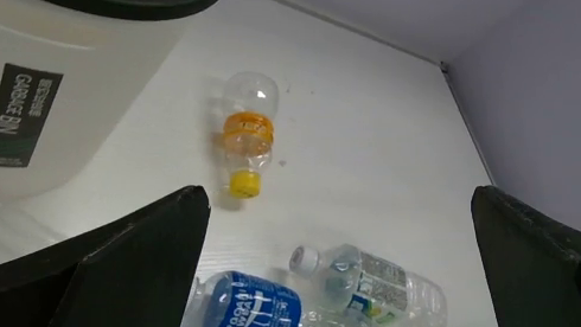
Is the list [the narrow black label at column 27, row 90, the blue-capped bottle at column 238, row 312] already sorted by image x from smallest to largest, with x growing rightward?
Yes.
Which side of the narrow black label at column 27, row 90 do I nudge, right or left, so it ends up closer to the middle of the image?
Left.
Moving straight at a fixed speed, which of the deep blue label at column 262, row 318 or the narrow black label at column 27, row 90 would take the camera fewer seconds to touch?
The narrow black label.
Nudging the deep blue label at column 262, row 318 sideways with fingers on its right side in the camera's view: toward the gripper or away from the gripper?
Away from the gripper.
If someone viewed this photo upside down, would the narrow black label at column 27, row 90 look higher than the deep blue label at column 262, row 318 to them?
No.
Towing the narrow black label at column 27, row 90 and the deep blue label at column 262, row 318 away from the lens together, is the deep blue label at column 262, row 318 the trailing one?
No.
